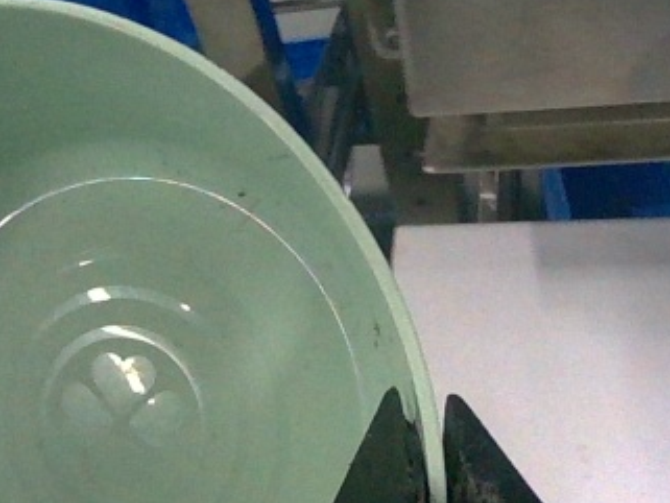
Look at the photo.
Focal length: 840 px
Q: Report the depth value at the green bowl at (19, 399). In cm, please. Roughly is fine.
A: 15 cm
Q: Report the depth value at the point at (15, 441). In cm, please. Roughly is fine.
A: 15 cm
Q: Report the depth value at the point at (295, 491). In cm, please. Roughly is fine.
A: 13 cm
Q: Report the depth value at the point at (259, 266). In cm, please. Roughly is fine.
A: 13 cm
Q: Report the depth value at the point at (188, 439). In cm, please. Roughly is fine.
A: 14 cm
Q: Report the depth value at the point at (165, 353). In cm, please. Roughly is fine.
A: 14 cm
